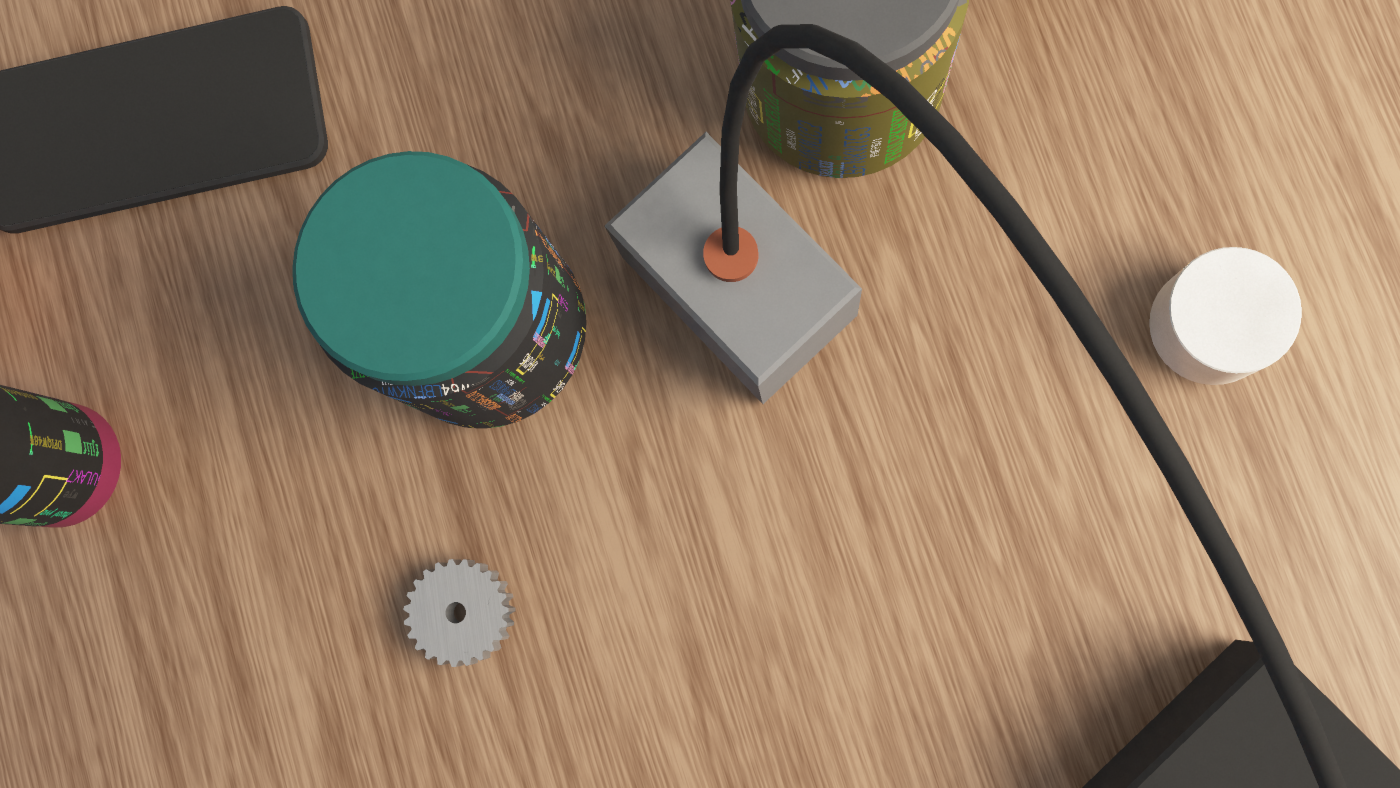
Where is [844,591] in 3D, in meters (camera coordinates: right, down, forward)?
(0.057, 0.079, 0.536)

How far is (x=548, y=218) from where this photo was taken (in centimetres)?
56.7

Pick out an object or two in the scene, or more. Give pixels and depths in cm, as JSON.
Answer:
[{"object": "cylinder", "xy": [1225, 316], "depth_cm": 50.8}, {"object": "gear", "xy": [441, 619], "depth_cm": 53.4}]

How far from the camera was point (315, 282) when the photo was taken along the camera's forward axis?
17.71 inches

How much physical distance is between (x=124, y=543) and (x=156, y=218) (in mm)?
140

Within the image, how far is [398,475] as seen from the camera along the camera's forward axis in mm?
557

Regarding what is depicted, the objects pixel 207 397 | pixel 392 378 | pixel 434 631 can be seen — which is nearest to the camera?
pixel 392 378

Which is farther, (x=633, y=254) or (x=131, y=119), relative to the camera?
(x=131, y=119)

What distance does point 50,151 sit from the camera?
58.1 cm

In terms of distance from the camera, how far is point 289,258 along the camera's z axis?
574 millimetres

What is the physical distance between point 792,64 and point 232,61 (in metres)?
0.266

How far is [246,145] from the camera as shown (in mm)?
574

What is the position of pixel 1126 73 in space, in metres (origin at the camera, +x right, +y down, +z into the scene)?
(0.176, -0.132, 0.556)

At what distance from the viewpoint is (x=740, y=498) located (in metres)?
0.544

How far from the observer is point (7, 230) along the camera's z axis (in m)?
0.579

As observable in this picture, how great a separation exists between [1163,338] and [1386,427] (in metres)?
0.095

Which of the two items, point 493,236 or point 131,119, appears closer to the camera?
point 493,236

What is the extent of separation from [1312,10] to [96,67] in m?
0.515
